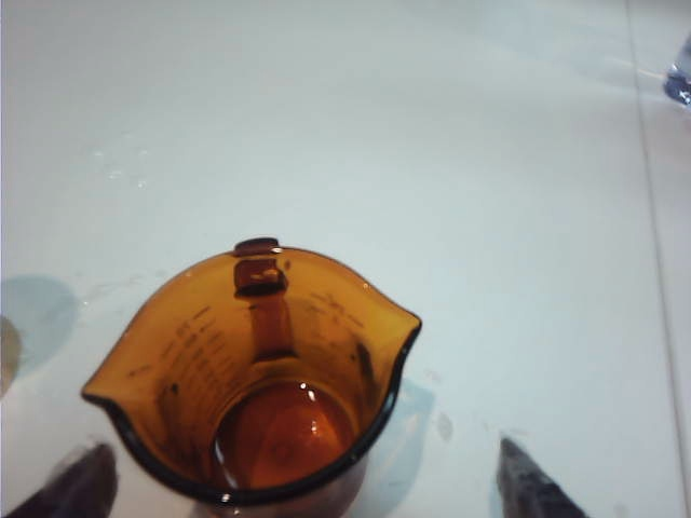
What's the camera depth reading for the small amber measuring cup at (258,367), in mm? It's roughly 151 mm from the lens.
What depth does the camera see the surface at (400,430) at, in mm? I'd estimate 154 mm.
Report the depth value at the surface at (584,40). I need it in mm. I'd say 324 mm.
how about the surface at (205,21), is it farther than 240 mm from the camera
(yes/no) yes
